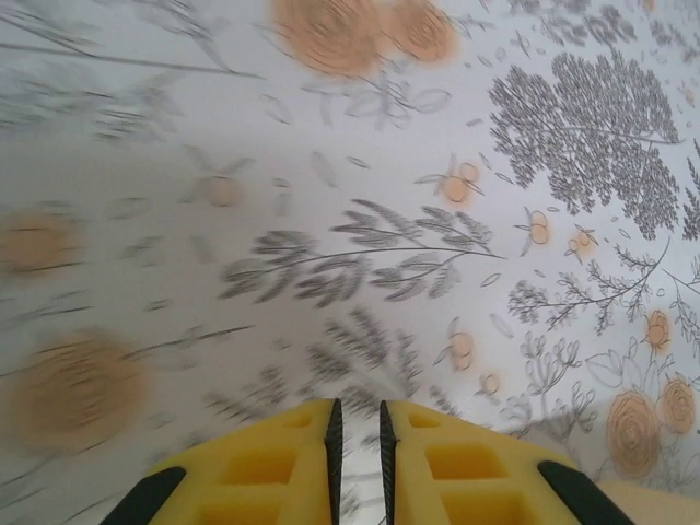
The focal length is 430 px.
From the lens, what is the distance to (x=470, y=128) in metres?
0.177

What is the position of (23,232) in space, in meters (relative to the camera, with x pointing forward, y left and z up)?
(0.103, 0.081, 0.008)

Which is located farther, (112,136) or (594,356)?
(594,356)

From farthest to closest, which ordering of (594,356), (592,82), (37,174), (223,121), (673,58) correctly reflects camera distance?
(673,58) → (592,82) → (594,356) → (223,121) → (37,174)

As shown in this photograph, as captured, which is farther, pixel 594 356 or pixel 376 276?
pixel 594 356

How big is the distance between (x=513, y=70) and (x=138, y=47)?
0.516 feet

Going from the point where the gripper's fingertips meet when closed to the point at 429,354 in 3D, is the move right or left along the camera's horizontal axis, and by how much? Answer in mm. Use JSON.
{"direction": "right", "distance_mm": 25}

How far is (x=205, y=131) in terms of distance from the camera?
127 mm

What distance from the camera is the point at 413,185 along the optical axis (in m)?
0.159

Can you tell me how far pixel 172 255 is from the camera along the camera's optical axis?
0.118m

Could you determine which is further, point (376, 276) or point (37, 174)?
point (376, 276)

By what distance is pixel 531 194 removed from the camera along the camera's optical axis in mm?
188

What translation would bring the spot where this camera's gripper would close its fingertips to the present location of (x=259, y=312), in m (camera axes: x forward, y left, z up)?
(0.033, 0.030, 0.020)

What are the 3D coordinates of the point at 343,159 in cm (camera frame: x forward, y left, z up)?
(14.7, 0.3, 3.6)

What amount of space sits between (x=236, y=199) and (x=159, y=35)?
0.053m

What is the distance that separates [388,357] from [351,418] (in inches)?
0.92

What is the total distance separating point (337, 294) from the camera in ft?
0.455

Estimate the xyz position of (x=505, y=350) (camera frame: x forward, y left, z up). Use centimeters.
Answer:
(16.7, -6.0, -3.4)

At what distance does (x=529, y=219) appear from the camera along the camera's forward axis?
0.185 meters

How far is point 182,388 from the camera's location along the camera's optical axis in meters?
0.114

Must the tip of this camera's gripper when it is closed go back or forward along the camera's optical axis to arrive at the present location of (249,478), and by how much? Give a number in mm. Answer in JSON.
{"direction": "back", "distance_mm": 22}

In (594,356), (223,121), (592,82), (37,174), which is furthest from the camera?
(592,82)

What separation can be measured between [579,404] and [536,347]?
0.034 m

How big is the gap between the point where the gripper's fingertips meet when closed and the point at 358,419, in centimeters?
4.4

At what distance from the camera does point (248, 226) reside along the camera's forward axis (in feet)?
0.422

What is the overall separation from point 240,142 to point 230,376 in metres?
0.070

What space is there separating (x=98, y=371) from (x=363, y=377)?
2.96 inches
